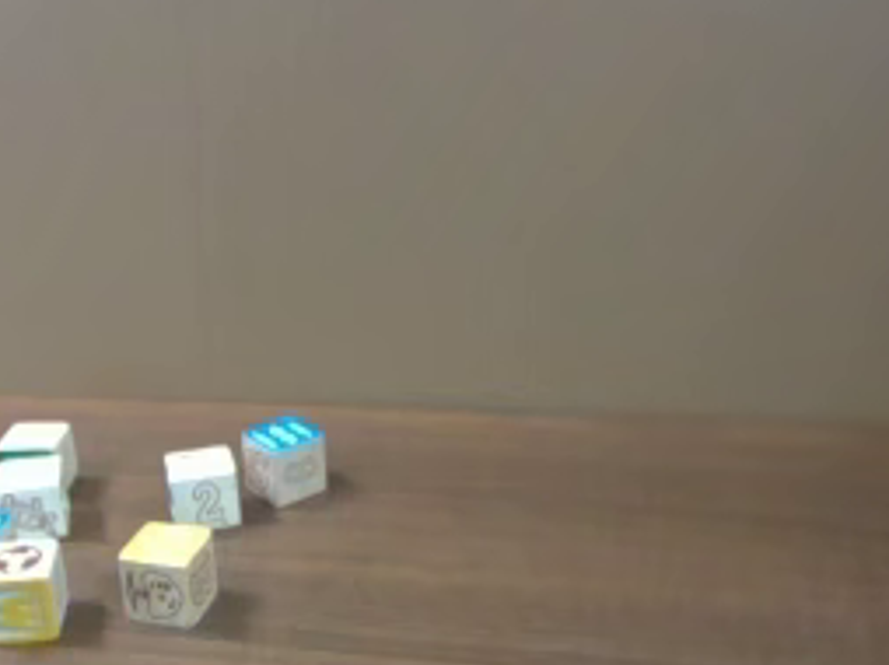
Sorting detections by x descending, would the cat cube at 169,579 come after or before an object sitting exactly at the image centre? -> After.
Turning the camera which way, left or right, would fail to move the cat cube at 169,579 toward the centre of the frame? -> Right.
